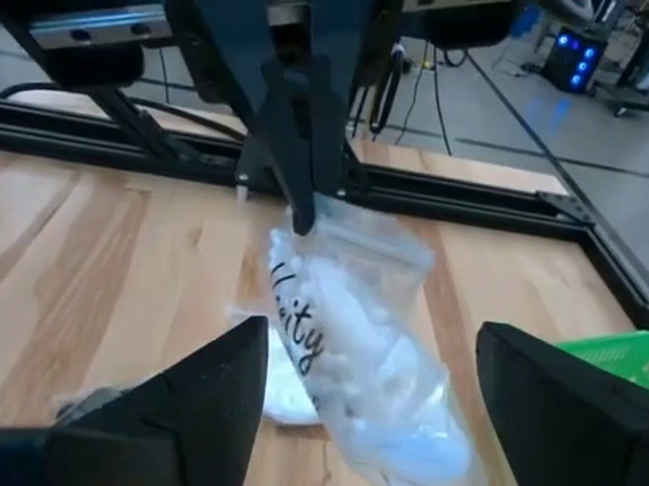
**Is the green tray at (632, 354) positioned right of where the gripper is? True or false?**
True.

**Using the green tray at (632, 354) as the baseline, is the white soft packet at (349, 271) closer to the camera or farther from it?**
Closer.

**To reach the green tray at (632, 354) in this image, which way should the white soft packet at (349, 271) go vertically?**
Down.

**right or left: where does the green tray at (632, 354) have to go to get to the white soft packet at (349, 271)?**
Left.

